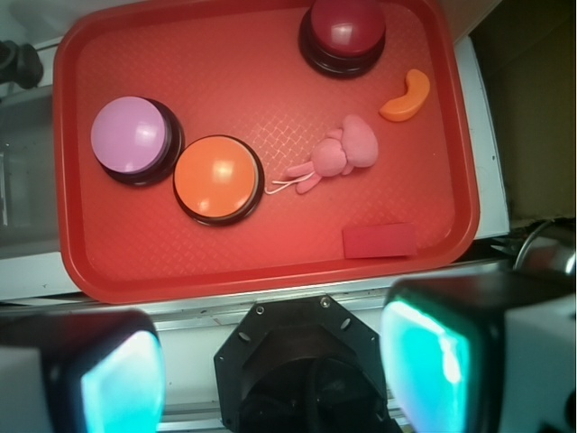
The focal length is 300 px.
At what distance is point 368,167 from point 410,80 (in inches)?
3.79

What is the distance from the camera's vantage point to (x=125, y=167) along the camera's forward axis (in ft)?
0.863

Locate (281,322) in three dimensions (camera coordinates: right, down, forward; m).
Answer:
(0.007, 0.093, 0.272)

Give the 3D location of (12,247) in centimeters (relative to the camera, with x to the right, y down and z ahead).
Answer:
(-27.6, 2.8, 29.1)

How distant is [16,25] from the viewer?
0.894 feet

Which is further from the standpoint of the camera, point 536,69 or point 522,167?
point 522,167

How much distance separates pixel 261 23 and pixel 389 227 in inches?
9.61

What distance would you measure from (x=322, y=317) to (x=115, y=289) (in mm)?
198

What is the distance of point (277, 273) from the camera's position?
0.927ft

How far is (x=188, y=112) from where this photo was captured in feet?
0.964

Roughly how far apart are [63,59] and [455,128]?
16.03 inches

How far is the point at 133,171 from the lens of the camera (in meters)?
0.266

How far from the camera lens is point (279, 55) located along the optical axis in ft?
0.971

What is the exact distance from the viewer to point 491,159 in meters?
0.300

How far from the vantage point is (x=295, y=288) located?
28.3 centimetres

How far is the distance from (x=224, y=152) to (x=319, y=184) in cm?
9.7

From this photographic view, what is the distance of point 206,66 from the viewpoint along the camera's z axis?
0.296 m

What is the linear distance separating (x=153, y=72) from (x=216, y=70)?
0.214 ft

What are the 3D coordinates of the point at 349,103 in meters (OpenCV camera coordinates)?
(0.075, -0.118, 0.294)

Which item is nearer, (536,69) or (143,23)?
(536,69)
